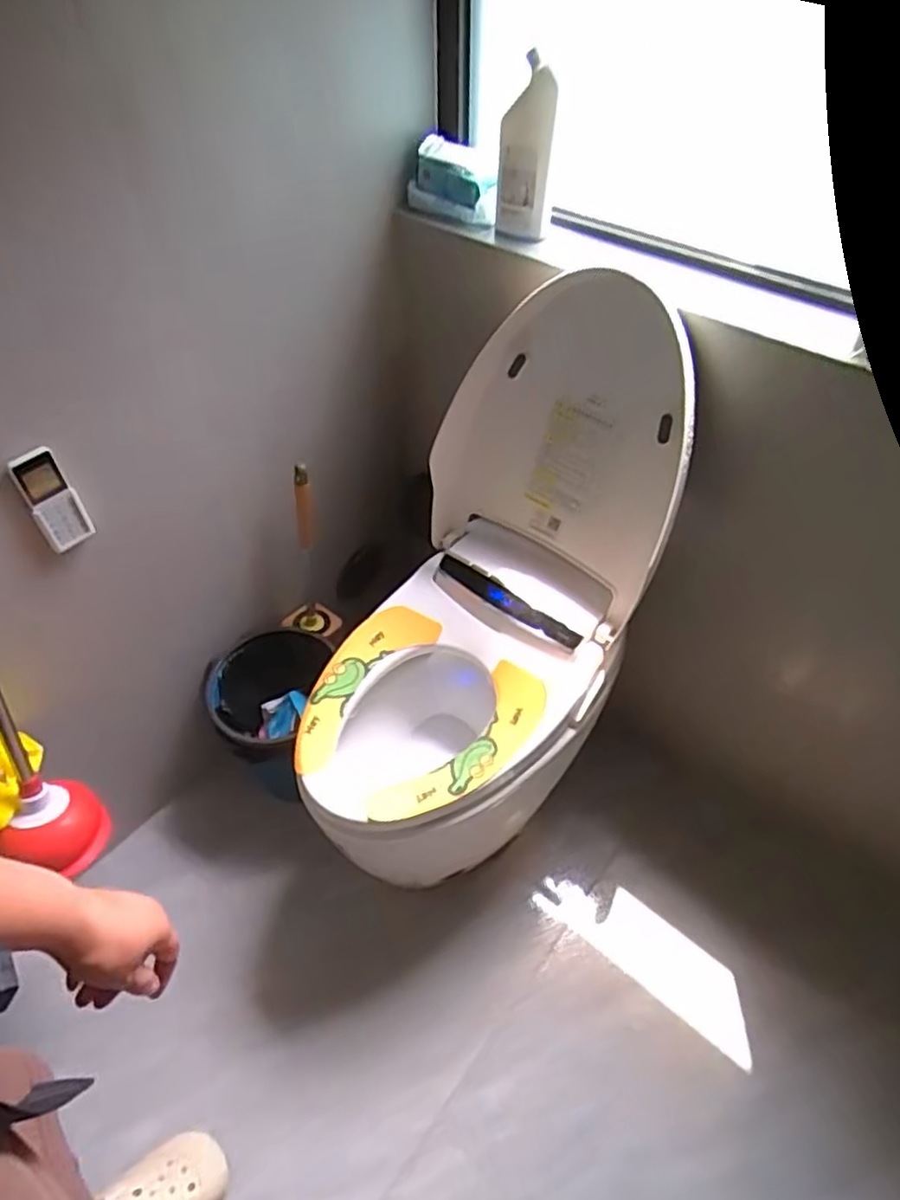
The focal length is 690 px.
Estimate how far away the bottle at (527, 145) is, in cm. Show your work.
Edge pixels: (534, 48), (520, 241)
Real size parallel to the image plane ≈ 25.6 cm
Apparent size = sqrt((534 - 520)^2 + (241 - 48)^2) = 194 px
Depth = focal length * real size / apparent size = 690 * 25.6 / 194 = 91.1 cm
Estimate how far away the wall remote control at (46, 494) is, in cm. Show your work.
Edge pixels: (27, 453), (78, 546)
Real size parallel to the image plane ≈ 13.3 cm
Apparent size = sqrt((78 - 27)^2 + (546 - 453)^2) = 106 px
Depth = focal length * real size / apparent size = 690 * 13.3 / 106 = 86.6 cm
